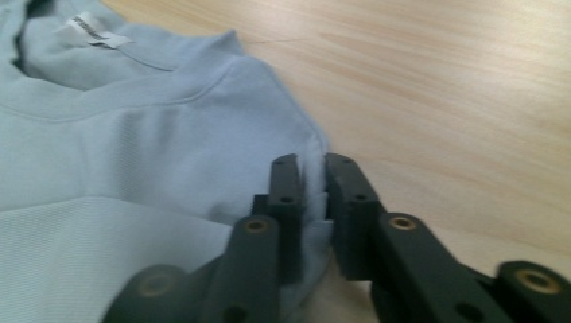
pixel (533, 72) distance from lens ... 0.133 meters
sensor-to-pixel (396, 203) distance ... 0.110 meters
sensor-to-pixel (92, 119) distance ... 0.133 meters
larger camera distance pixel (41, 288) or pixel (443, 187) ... pixel (443, 187)
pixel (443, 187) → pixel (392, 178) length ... 0.019 meters
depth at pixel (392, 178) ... 0.115 meters
